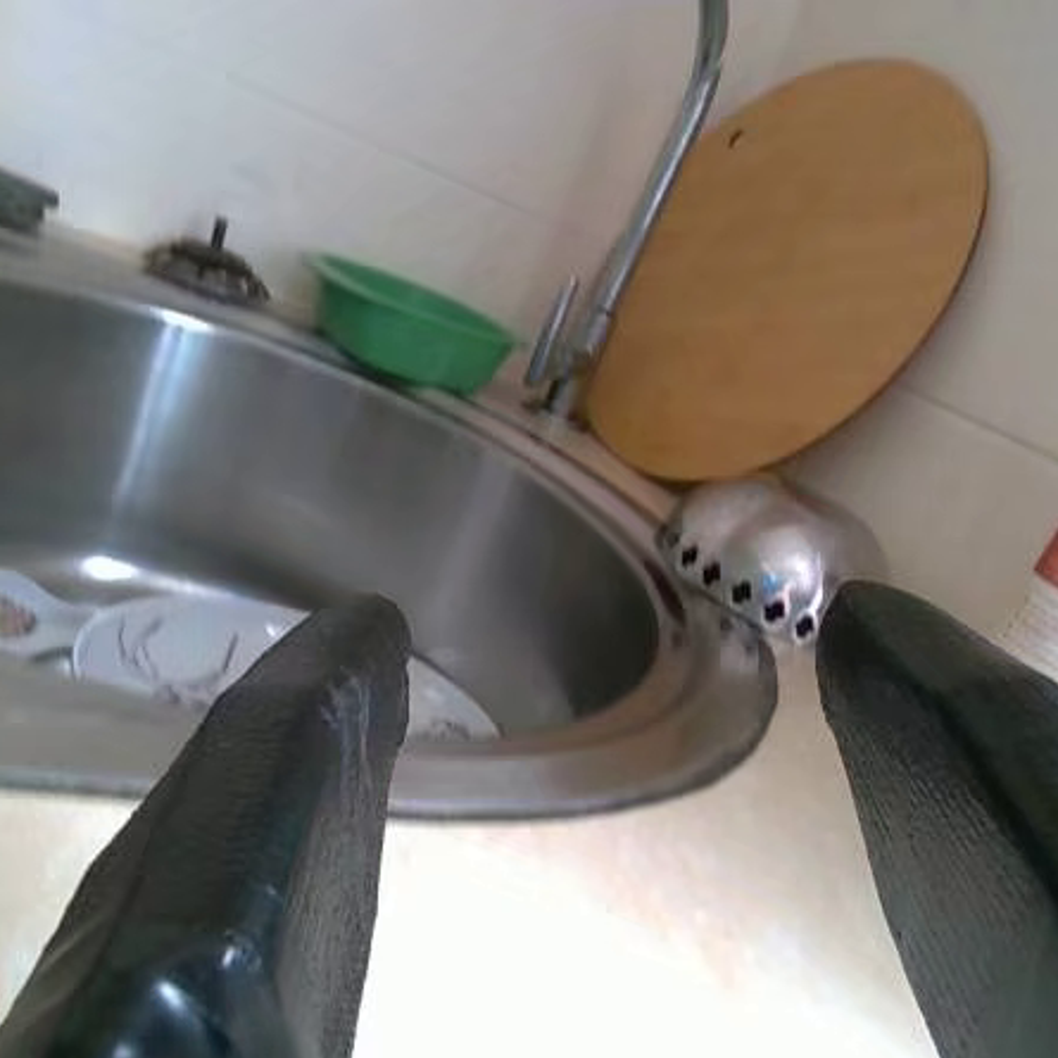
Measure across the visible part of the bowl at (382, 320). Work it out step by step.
Real size: about 11.4 cm
Edges: (321, 294), (495, 370)
Apparent size = sqrt((495 - 321)^2 + (370 - 294)^2) = 190 px
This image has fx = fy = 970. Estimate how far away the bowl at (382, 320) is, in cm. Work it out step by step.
Depth = focal length * real size / apparent size = 970 * 11.4 / 190 = 58.2 cm
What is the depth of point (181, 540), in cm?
55.3
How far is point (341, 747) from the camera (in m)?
0.070
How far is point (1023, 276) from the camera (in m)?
0.481
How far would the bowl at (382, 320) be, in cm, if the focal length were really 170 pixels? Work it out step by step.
Depth = focal length * real size / apparent size = 170 * 11.4 / 190 = 10.2 cm
